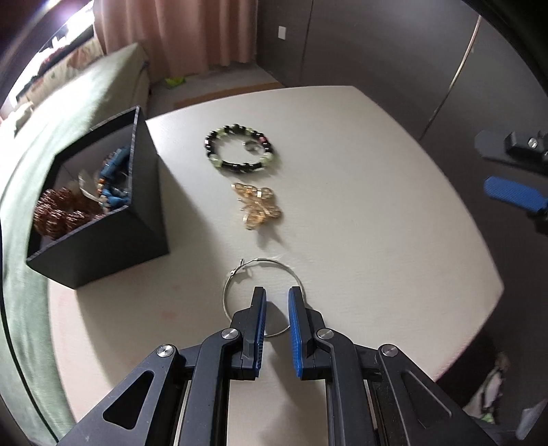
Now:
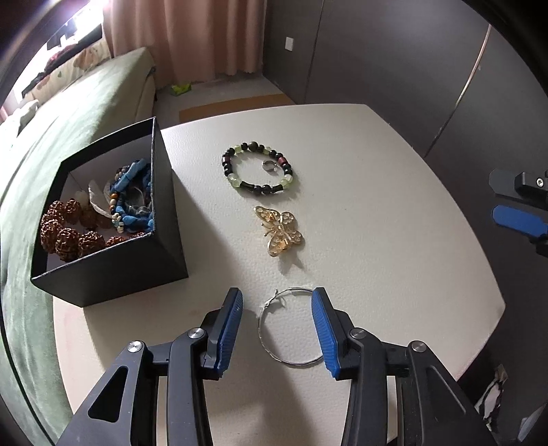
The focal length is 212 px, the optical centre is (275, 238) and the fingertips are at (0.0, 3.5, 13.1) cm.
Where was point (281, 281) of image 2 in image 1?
[258, 254]
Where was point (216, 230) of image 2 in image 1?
[197, 208]
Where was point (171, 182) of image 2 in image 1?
[156, 166]
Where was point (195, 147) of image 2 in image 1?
[181, 133]
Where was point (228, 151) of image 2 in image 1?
[211, 134]
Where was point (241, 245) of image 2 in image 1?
[220, 220]
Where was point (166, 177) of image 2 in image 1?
[150, 161]
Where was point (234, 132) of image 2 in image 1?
[219, 117]
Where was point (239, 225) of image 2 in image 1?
[219, 202]
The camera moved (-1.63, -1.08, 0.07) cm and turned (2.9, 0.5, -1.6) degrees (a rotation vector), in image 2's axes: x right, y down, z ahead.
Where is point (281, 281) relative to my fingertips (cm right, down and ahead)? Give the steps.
In image 1: (258, 254)
Lens distortion: small
With the camera's turn undone = (258, 254) rotated by (-2.9, -0.5, 1.6) degrees = (255, 264)
Shift in x = 255 − 281 = -26 px
Pixels from centre = 255 − 275 = -20 px
Depth = (focal length × move right − pixels from centre × move ahead) / shift = (212 × (-1.63) − (-20) × 0.07) / (-26) = (-345.56 − (-1.4)) / (-26) = -344.16 / (-26) = 13.2 cm
Right of the camera = (x − centre x) × depth / focal length = (281 − 275) × 13.2 / 212 = 0.4 cm
Down from the camera = (y − centre y) × depth / focal length = (281 − 238) × 13.2 / 212 = 2.7 cm
From the fingertips = (right, down, depth) − fingertips = (0.4, 2.7, 13.2) − (0.0, 3.5, 13.1) = (0.4, -0.8, 0.1) cm
If I closed now, would that point be between the fingertips? yes
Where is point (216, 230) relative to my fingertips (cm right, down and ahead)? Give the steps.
In image 1: (197, 208)
Lens distortion: too large to triangulate
Depth ≈ 15.0 cm
Right of the camera = (x − centre x) × depth / focal length = (216 − 275) × 15.0 / 212 = -4.2 cm
Down from the camera = (y − centre y) × depth / focal length = (230 − 238) × 15.0 / 212 = -0.6 cm
From the fingertips = (right, down, depth) − fingertips = (-4.2, -0.6, 15.0) − (0.0, 3.5, 13.1) = (-4.2, -4.1, 1.9) cm
If I closed now, would that point be between the fingertips? no
